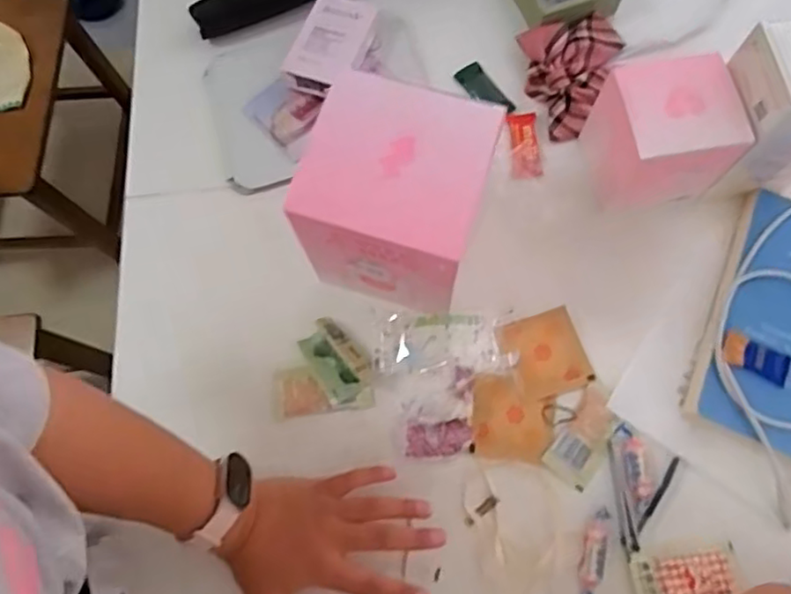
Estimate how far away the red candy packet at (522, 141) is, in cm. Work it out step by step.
Edges: (521, 112), (528, 179)
Actual size ≈ 6.2 cm
Size in pixels = √((528 - 521)² + (179 - 112)²) = 67 px
Focal length ≈ 640 px
Distance from the camera = focal length · actual size / size in pixels = 640 · 6.2 / 67 = 59.2 cm
